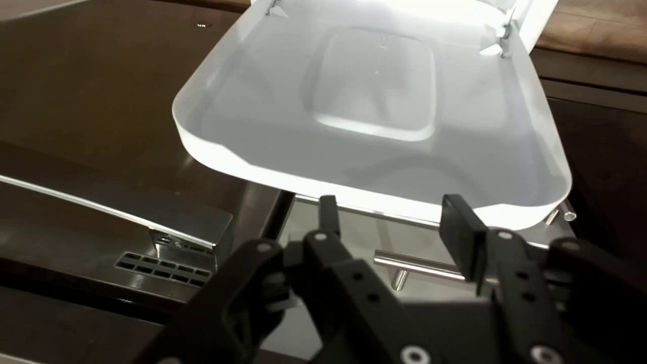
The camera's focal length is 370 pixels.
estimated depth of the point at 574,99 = 62 centimetres
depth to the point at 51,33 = 67 centimetres
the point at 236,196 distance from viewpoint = 37 centimetres
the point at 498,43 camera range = 39 centimetres
